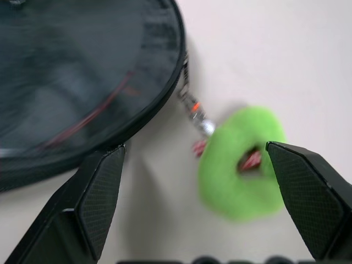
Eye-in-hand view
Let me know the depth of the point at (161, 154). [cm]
12.7
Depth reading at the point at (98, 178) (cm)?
7.0
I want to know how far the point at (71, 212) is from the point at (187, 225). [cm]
7.3
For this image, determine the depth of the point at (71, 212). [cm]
5.7
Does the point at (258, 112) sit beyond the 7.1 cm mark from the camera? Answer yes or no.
yes
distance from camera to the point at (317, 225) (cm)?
6.7
